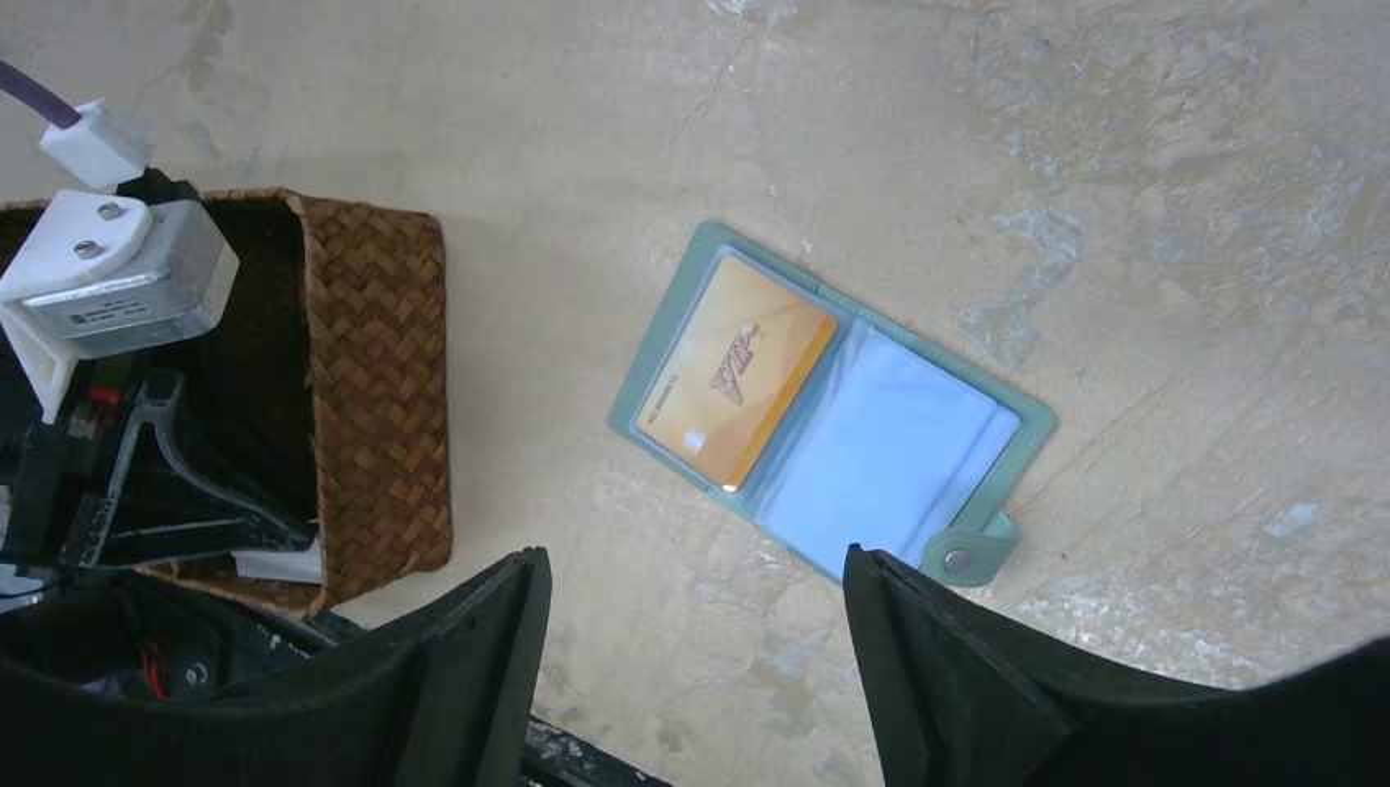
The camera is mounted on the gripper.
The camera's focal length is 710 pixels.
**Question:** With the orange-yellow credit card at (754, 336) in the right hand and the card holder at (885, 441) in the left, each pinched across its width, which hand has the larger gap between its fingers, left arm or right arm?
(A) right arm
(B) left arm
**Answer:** B

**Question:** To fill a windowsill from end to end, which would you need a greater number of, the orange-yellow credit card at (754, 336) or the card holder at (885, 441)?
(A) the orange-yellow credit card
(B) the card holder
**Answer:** A

